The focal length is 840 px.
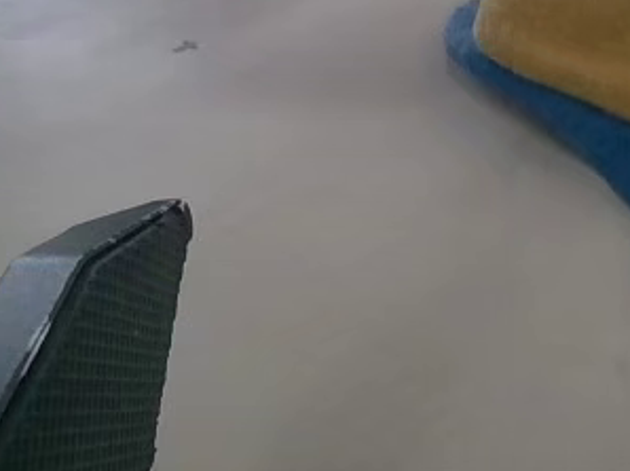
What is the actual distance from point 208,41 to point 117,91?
3.7 cm

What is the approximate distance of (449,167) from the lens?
0.728ft

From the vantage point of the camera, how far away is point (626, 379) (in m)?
0.168

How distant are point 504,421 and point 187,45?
0.171m

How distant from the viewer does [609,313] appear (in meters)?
0.181

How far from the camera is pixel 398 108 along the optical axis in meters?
0.243

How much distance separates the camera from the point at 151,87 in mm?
261

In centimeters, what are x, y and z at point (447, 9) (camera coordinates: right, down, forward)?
(4.6, -7.8, 28.0)

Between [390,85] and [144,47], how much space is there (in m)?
0.087

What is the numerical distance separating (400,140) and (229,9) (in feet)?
0.323

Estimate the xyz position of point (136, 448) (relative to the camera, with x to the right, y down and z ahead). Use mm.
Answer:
(-17, 21, 87)

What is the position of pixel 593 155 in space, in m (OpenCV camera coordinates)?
(0.074, -0.021, 0.214)

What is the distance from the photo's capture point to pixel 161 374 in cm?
9.6

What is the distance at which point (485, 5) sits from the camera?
23.5 cm

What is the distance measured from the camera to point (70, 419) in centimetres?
7.2

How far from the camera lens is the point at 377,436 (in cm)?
16.5
